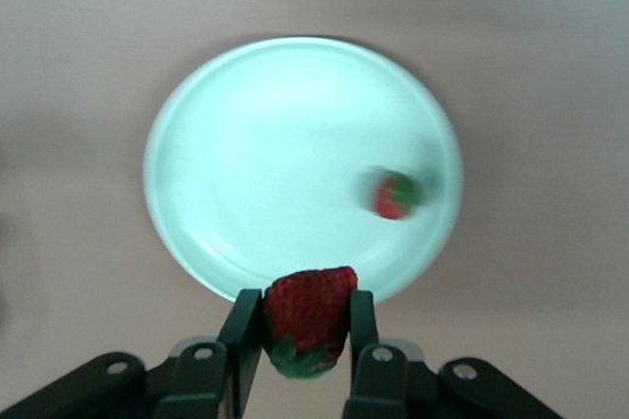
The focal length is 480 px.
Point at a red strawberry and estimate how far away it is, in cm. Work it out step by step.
Pixel: (307, 303)
Opposite edges: (310, 270), (310, 376)
Size in the image = 376 - 270 = 106 px
Physical size ~ 3.2 cm
Depth = focal length * physical size / size in the image = 480 * 3.2 / 106 = 14.5 cm
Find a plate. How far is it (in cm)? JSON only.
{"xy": [272, 147], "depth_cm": 31.4}
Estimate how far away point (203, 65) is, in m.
0.298
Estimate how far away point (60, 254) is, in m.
0.346
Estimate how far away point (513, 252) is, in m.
0.358
